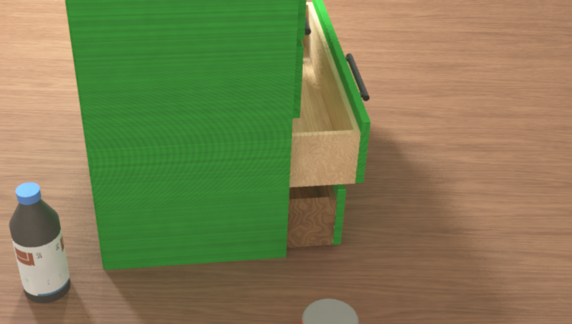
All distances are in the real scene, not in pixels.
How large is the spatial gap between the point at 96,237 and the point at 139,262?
98 mm

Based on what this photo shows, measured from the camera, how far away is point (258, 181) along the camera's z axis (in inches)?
43.44

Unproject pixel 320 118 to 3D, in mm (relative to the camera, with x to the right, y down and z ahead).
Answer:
(55, -70, 1273)

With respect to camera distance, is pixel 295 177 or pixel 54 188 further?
pixel 54 188

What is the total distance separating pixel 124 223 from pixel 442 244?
487 mm

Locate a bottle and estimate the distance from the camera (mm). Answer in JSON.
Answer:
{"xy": [39, 246], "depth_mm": 1046}

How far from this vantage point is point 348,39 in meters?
1.760

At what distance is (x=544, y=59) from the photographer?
1.719m

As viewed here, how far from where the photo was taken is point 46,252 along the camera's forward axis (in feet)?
3.467

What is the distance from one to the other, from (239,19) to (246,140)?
0.585 ft

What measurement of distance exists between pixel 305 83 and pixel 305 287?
37.8cm

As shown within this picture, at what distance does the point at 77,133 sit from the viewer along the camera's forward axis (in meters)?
1.435

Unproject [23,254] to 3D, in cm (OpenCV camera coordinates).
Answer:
(-34.9, 12.2, 105.4)

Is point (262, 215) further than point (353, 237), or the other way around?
point (353, 237)

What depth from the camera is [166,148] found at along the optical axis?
1049mm

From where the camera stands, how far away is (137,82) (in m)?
0.983

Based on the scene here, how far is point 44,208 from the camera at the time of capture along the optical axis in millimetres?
1042

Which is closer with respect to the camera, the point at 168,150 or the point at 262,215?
the point at 168,150
